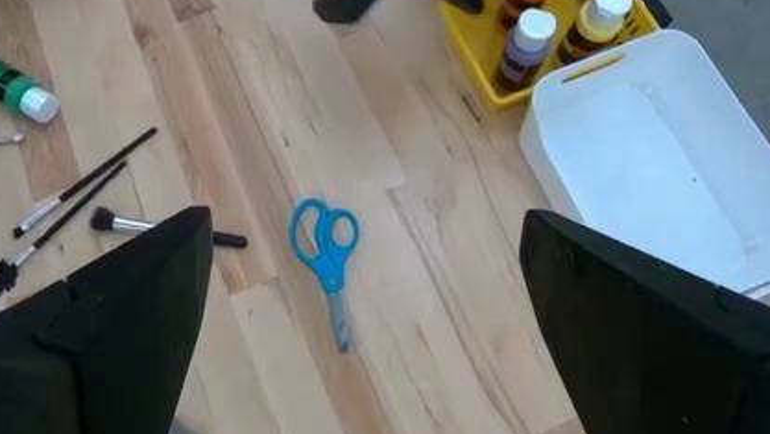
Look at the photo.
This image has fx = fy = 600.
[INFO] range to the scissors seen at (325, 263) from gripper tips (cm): 39.1
